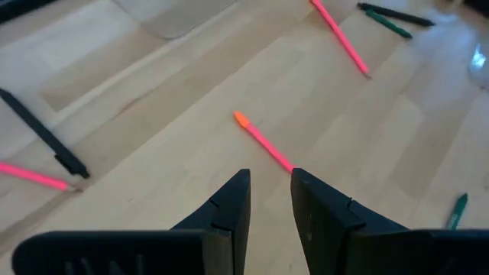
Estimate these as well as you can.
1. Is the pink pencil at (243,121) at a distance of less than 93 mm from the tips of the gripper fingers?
no
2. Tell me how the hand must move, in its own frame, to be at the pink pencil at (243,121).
left 15 mm, then down 28 mm, then forward 197 mm
